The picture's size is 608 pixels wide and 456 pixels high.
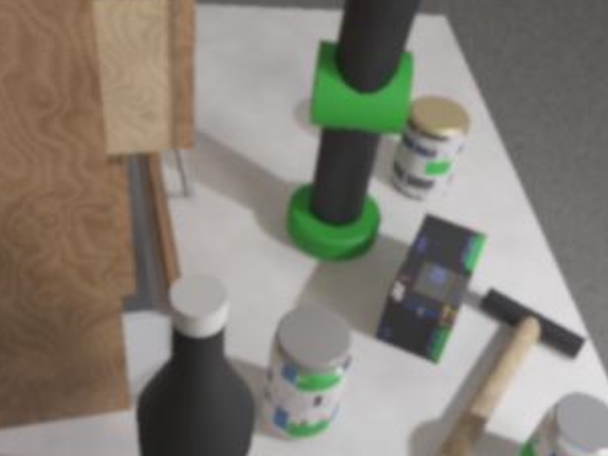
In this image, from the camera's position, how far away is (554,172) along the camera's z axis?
2.380 m

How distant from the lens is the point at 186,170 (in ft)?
2.598

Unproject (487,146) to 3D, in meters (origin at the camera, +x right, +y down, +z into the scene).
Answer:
(0.247, -0.110, 1.015)

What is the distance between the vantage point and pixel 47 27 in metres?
0.394

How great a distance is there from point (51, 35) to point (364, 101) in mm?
352

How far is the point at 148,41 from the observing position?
0.429m

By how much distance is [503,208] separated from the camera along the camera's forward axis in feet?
3.046

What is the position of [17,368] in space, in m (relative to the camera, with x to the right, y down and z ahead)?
(-0.227, 0.111, 0.591)

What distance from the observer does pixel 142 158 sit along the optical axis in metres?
0.744

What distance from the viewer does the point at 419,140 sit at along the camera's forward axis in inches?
33.77

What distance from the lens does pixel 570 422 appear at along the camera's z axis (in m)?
0.598

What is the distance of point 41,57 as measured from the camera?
406 millimetres

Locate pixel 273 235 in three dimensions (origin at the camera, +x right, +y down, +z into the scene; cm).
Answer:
(-3.4, 0.8, 85.1)
